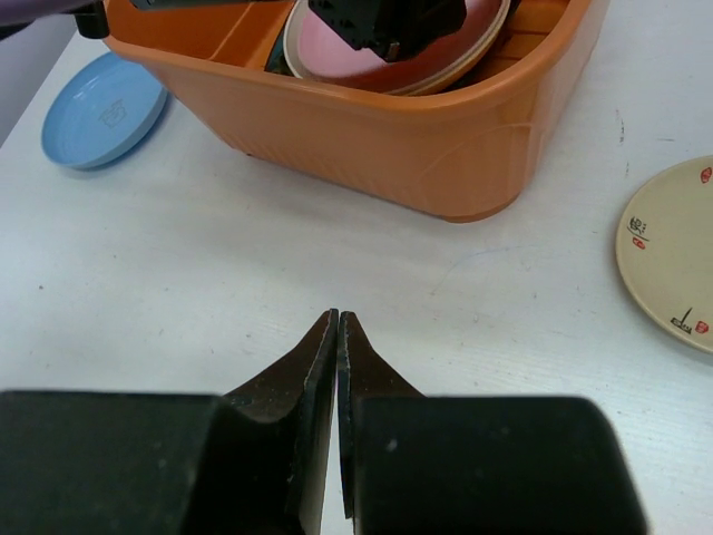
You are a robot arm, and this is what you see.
(1) How far is the blue plate from me, looking through this camera (m)? Reply in plain English. Not visible? Then just say 'NOT_FOUND'.
Solution: Roughly 0.601 m from the viewpoint.
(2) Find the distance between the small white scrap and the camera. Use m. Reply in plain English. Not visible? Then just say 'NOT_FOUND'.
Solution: NOT_FOUND
(3) The bin at x=368, y=134 — depth (m)? Reply in plain English. Not visible? Then just say 'NOT_FOUND'.
Solution: I'd say 0.276 m.
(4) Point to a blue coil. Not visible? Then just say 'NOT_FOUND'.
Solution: NOT_FOUND
(5) distance camera the can
Use m. Reply in plain English. Not visible? Then just say 'NOT_FOUND'.
Solution: NOT_FOUND
(6) Where in the image can you see the cream plate? Not visible? Then just say 'NOT_FOUND'.
Solution: x=674, y=251
